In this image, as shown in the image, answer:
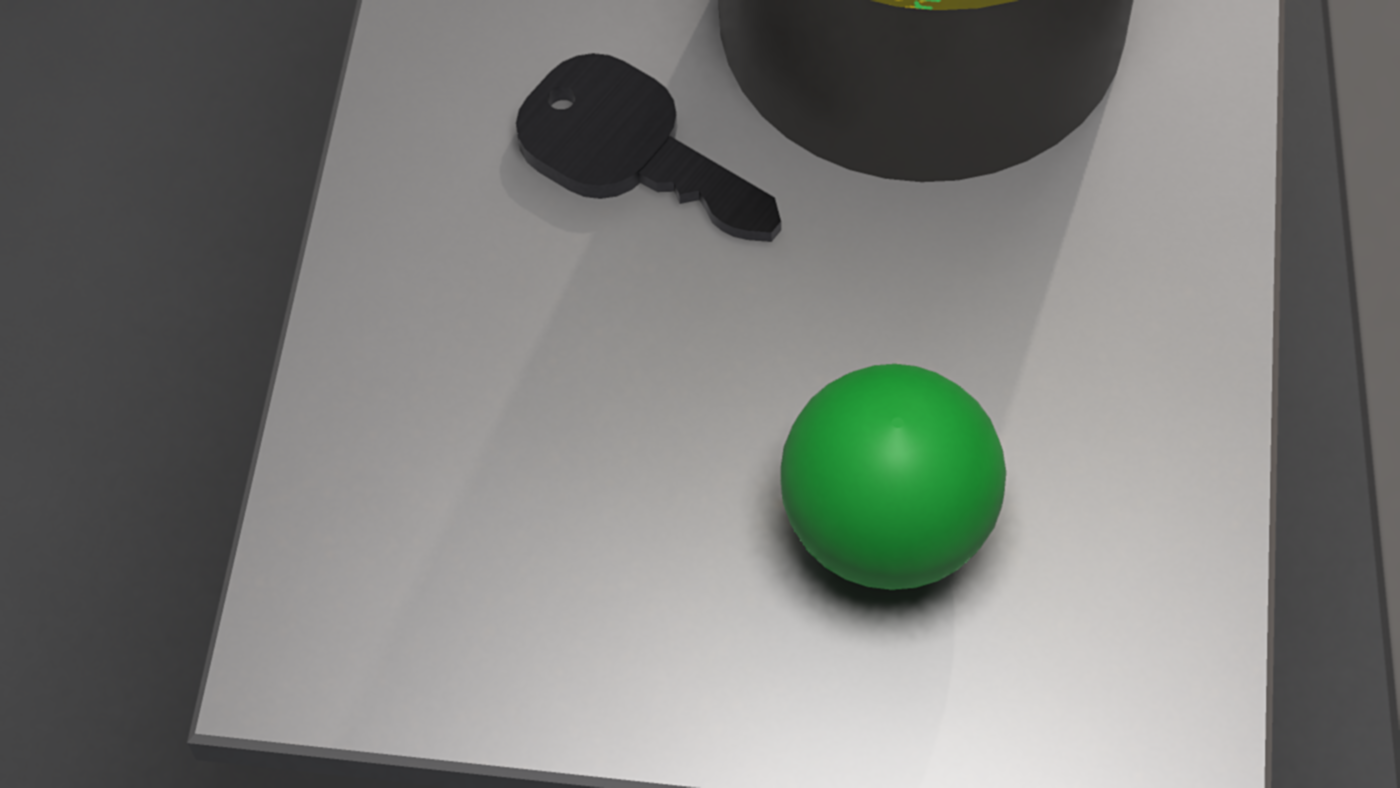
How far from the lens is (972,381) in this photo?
1.171 feet

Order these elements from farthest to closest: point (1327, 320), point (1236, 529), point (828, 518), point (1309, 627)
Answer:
point (1327, 320) > point (1309, 627) > point (1236, 529) > point (828, 518)

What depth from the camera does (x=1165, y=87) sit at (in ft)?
1.246

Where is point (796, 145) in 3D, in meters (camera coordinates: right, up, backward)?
(0.014, 0.036, -0.376)

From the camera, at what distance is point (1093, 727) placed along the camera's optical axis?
33.2 cm

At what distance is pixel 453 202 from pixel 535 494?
4.8 centimetres

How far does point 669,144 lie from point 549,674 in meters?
0.081

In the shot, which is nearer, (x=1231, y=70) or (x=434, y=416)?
(x=434, y=416)

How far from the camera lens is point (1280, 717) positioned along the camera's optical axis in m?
0.481

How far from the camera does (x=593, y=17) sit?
38.8cm

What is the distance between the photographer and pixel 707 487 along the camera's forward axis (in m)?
0.350

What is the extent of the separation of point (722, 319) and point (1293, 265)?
0.665 ft

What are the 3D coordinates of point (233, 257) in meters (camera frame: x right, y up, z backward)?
(-0.095, 0.028, -0.534)

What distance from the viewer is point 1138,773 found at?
329 mm

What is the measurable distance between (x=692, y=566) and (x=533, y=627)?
0.073ft

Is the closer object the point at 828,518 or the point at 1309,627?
the point at 828,518

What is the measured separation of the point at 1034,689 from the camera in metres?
0.335
